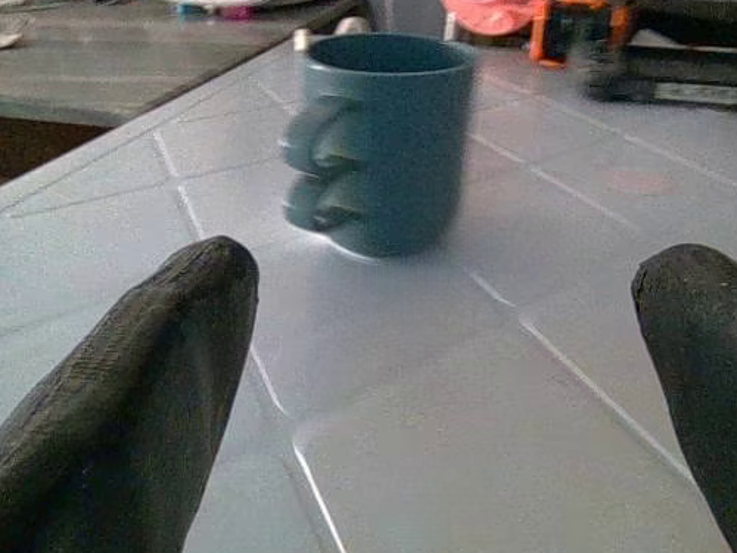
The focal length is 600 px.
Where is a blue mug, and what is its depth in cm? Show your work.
Position in the image: (376, 142)
Edge pixels: (287, 132), (463, 155)
Span in pixels = √((463 - 287)² + (155 - 132)²) = 177 px
Real span ≈ 7.4 cm
Depth = focal length × real span / span in pixels = 600 × 7.4 / 177 = 25.1 cm
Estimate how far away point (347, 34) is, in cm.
27.4
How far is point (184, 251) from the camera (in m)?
0.09
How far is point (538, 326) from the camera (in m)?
0.24
